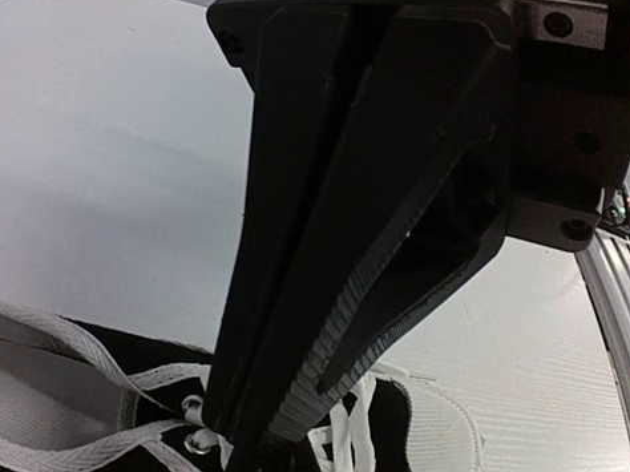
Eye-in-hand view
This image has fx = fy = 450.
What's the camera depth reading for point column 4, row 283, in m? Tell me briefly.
Roughly 0.196 m from the viewpoint.
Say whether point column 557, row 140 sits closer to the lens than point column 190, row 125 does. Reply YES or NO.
YES
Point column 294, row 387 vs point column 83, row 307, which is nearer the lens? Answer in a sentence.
Point column 294, row 387 is closer to the camera.
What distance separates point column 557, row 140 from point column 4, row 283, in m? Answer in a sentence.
My estimate is 0.243 m.
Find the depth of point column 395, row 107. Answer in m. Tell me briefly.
Depth: 0.066 m.
